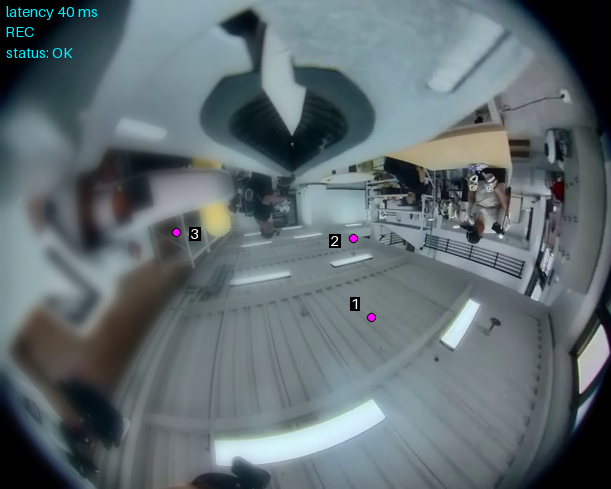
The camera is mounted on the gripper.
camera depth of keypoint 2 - 4.31 metres
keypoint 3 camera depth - 2.02 metres
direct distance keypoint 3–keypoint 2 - 4.44 metres
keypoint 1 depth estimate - 1.74 metres
